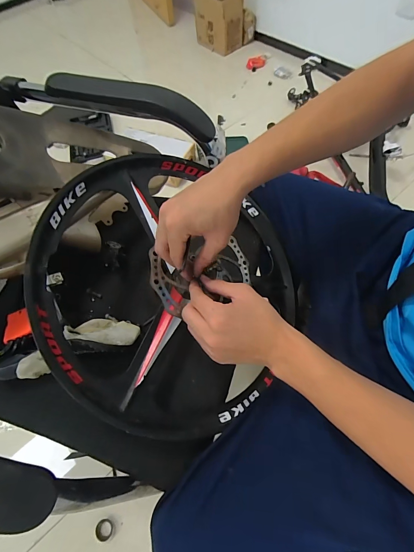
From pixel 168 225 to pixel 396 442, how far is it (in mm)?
286

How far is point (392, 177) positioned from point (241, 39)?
1.286 m

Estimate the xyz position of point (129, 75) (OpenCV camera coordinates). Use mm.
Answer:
(-477, -1244, 1799)

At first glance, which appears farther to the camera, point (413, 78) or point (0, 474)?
point (413, 78)

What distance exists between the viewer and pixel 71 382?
31.9cm

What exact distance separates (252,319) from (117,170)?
0.295 meters

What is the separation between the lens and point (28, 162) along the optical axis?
42.2 centimetres

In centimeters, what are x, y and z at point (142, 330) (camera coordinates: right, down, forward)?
(-10.4, 8.8, 47.1)

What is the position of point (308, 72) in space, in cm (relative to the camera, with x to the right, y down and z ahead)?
(45.4, -91.3, 130.6)

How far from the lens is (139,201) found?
43.5 centimetres

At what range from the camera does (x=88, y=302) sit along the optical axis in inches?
19.70

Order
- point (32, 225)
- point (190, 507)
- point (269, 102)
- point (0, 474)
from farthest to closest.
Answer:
point (269, 102), point (32, 225), point (190, 507), point (0, 474)

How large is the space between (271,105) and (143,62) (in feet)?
2.764

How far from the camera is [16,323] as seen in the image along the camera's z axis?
463mm

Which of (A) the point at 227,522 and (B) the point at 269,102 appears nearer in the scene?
(A) the point at 227,522

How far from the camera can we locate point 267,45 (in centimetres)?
173.0

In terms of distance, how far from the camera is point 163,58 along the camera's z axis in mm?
1745

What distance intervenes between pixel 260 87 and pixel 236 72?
19.7 centimetres

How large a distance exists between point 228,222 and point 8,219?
0.313 meters

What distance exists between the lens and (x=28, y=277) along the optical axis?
331 mm

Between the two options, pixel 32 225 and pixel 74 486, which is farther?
pixel 32 225

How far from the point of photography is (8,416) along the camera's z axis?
43.1 centimetres

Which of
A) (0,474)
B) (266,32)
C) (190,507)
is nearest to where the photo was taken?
(0,474)
